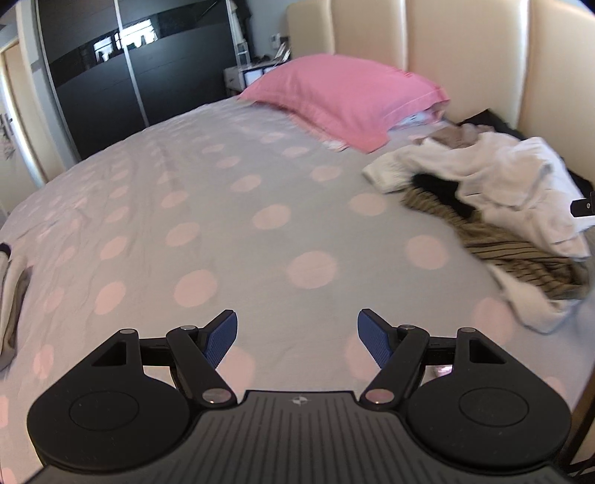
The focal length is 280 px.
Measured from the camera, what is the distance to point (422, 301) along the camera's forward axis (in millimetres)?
336

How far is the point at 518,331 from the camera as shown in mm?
272

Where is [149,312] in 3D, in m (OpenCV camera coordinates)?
(-0.225, 0.097, 0.367)

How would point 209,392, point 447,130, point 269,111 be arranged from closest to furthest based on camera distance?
point 209,392, point 447,130, point 269,111

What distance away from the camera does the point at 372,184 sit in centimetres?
55.4

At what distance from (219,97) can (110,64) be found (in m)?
1.067

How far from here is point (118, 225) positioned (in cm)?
56.1

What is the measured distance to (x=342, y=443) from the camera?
0.149 ft

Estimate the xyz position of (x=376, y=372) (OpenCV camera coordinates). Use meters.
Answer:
(0.086, 0.137, 0.277)

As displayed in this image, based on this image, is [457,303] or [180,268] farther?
[180,268]

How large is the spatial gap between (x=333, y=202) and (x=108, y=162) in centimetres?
102.7

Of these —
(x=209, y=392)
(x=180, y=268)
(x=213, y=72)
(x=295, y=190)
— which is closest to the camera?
(x=209, y=392)

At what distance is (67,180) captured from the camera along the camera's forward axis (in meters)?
0.934

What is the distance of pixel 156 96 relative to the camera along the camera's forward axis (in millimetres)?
1871

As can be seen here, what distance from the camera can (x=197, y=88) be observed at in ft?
6.585

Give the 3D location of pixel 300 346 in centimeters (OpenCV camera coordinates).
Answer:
(0.2, 11.5, 31.1)

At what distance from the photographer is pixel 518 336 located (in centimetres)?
26.8

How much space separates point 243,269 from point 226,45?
2.384 m

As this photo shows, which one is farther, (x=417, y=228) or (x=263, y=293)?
(x=417, y=228)

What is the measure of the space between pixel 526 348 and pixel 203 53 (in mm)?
2634

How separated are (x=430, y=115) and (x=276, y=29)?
1527mm

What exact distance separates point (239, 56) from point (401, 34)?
1.802 m

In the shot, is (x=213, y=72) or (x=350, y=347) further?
(x=213, y=72)
